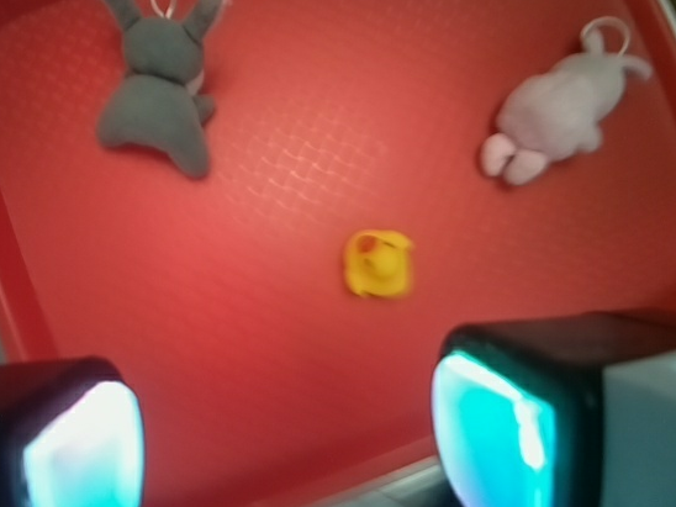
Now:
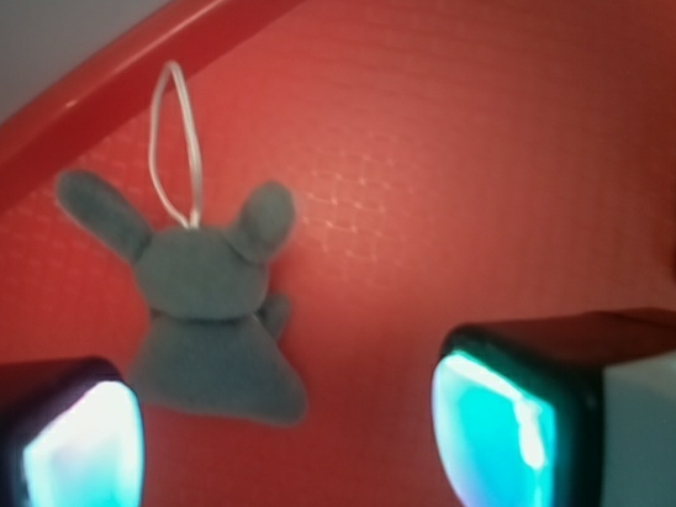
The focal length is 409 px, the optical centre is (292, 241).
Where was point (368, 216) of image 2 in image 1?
[282, 68]
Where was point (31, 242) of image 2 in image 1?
[55, 31]
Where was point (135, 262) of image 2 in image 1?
[126, 28]
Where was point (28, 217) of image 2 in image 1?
[58, 15]
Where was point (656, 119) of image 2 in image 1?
[494, 60]
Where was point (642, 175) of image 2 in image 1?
[471, 92]
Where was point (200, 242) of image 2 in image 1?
[167, 22]
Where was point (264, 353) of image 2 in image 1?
[188, 106]
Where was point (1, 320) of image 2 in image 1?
[18, 77]
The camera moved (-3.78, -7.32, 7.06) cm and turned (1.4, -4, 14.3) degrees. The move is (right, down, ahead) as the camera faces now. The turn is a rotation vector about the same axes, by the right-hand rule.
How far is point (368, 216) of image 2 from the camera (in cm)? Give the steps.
Match in image 1: (282, 68)
Lens distortion: small
Without the rotation = (282, 68) rotated by (-1.4, 4, -14.3) degrees = (270, 84)
Disparity in y = 84 − 216 = -132 px
Pixels from centre = 84 − 241 = -157 px
Depth = (focal length × move down − pixels from centre × move ahead) / disparity = (409 × (-7.32) − (-157) × 7.06) / (-132) = (-2993.88 − (-1108.42)) / (-132) = -1885.46 / (-132) = 14.3 cm
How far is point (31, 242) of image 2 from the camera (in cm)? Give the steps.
Match in image 1: (55, 31)
Lens distortion: too large to triangulate
Estimated depth ≈ 14.3 cm
